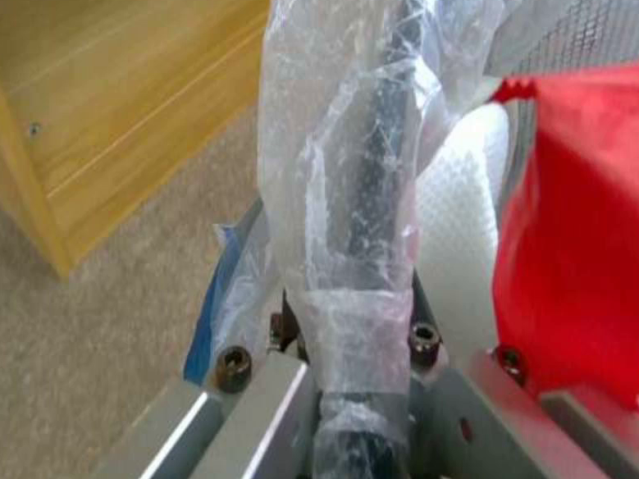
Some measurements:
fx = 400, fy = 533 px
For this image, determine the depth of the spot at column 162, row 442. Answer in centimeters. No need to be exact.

approximately 7 centimeters

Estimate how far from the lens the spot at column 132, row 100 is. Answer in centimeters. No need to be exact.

approximately 44 centimeters

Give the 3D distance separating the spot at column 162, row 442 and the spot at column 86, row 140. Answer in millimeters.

approximately 406 millimeters

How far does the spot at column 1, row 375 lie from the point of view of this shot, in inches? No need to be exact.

approximately 15 inches

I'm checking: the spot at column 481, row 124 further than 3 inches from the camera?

yes

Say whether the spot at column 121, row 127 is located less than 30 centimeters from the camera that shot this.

no

